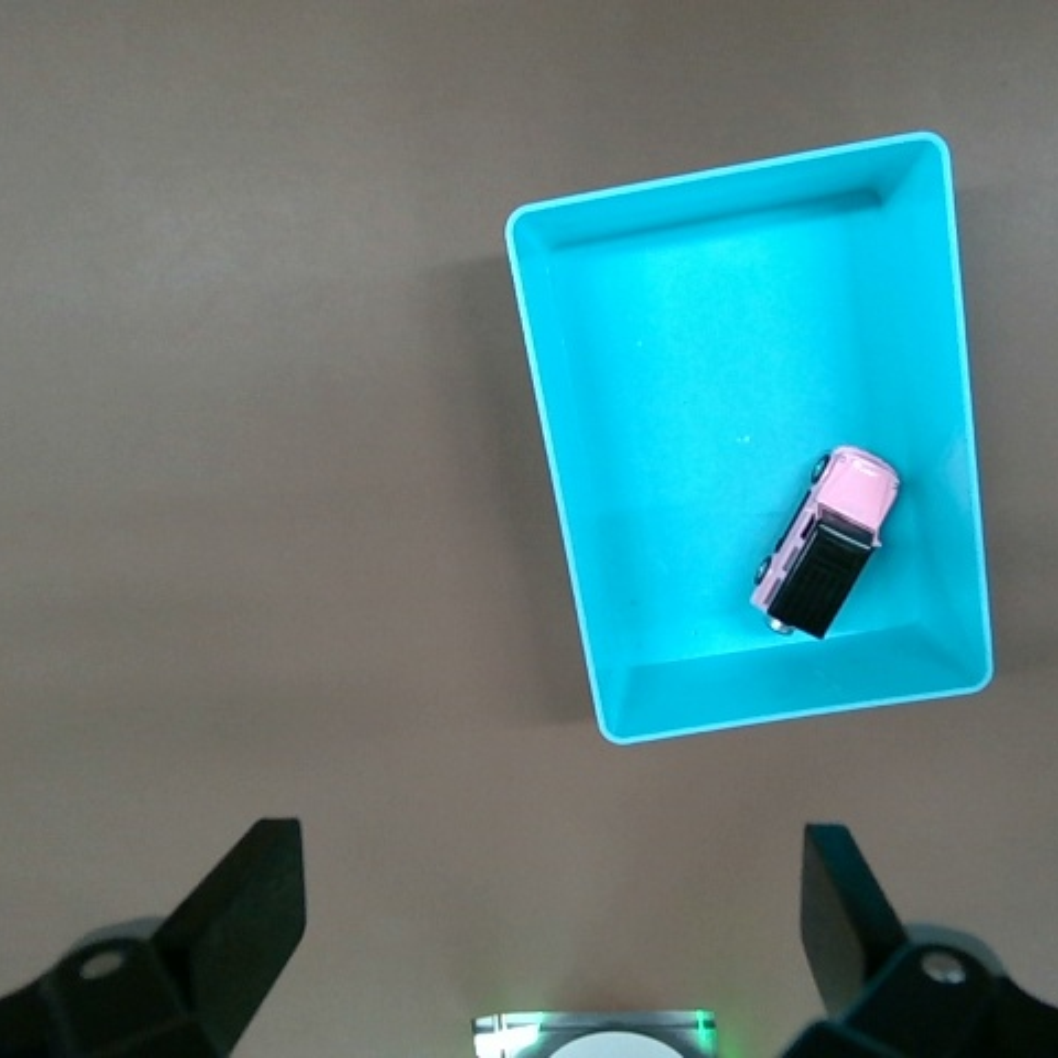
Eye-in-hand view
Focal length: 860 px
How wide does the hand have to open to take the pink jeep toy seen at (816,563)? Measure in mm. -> 53 mm
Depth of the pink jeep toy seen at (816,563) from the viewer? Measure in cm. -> 55.3 cm
